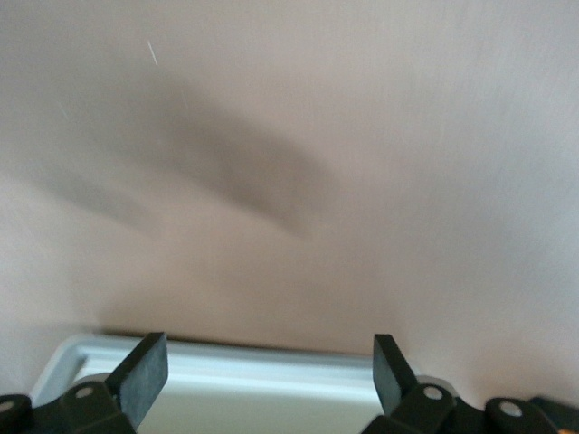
Question: Give me the depth of the spot at pixel [470, 342]. (in m)
Answer: 0.285

Question: Tell me the distance from the viewpoint to the spot at pixel [552, 403]. (in m)
Answer: 0.335

Question: need distance the spot at pixel [552, 403] to the spot at pixel [134, 146]
(in m)
Answer: 0.424

Question: camera to the spot at pixel [204, 136] distance pls
(in m)
Answer: 0.183

Question: Where along the depth axis is the spot at pixel [298, 133], counting from the camera? (in m)
Answer: 0.181

Question: Report the point-to-point distance between the spot at pixel [19, 161] and the spot at pixel [470, 342]. (in m)
Answer: 0.339

